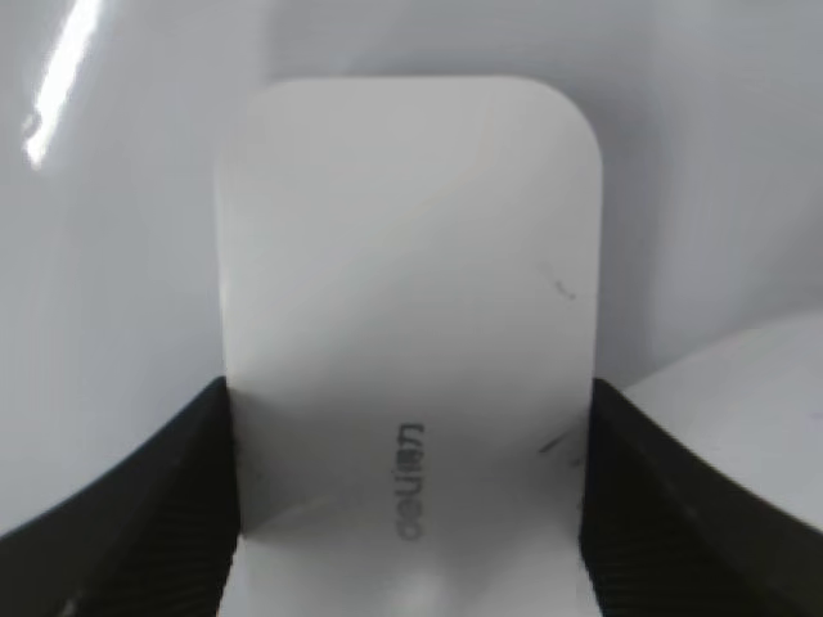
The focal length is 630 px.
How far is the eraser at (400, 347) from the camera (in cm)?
10.4
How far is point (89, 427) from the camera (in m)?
0.155
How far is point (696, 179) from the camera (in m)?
0.122
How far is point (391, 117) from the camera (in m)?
0.096
